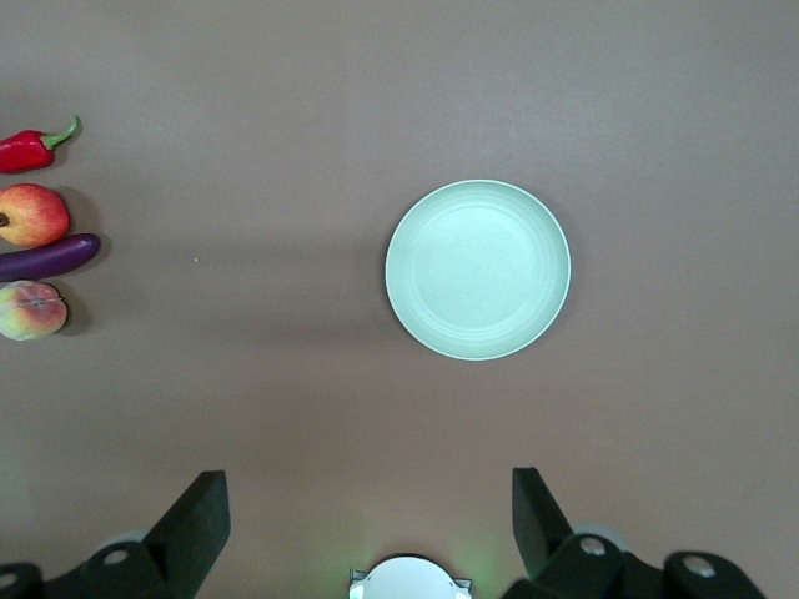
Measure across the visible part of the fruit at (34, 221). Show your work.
Real span ≈ 7.5 cm
Edges: (34, 184), (34, 246)
Span in pixels = 246 - 184 = 62 px
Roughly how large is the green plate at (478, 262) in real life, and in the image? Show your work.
Real span ≈ 22.4 cm
Edges: (386, 270), (569, 270)
Span in pixels = 569 - 386 = 183 px
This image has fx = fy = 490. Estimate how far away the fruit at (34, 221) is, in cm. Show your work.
Depth = focal length · real span / span in pixels = 490 · 7.5 / 62 = 59.3 cm
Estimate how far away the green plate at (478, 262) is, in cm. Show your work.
Depth = focal length · real span / span in pixels = 490 · 22.4 / 183 = 60.0 cm
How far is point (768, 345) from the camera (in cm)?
60.6
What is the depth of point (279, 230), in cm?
61.8
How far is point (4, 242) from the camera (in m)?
0.651
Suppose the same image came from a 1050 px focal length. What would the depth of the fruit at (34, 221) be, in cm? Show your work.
Depth = focal length · real span / span in pixels = 1050 · 7.5 / 62 = 127.0 cm
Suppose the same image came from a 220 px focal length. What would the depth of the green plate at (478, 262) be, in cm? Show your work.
Depth = focal length · real span / span in pixels = 220 · 22.4 / 183 = 26.9 cm
